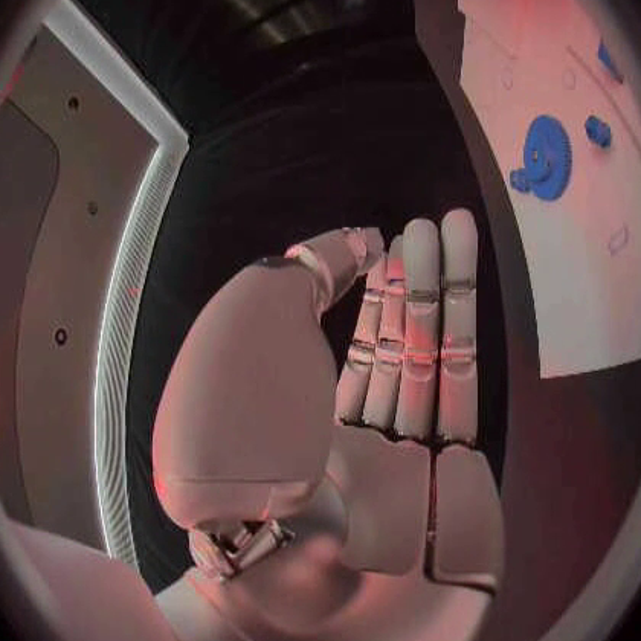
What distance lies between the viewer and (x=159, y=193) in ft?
3.913

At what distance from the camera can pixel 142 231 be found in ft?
3.697

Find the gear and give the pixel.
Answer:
(544, 156)

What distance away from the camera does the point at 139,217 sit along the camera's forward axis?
109.3cm

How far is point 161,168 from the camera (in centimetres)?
116.7
